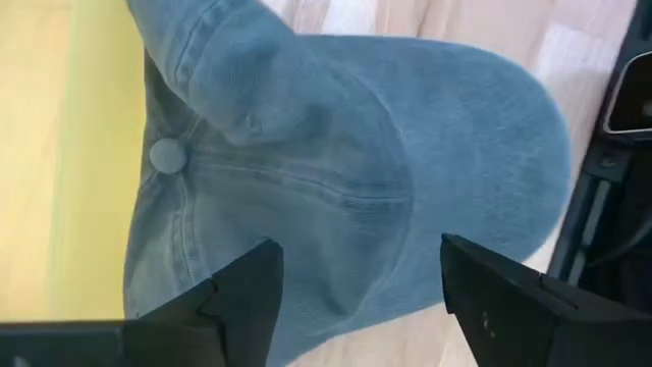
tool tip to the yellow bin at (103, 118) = 15.0 cm
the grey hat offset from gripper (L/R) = 0.5 cm left
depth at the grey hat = 13.1 cm
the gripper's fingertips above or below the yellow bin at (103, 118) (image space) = below
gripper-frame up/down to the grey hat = 2.6 cm up
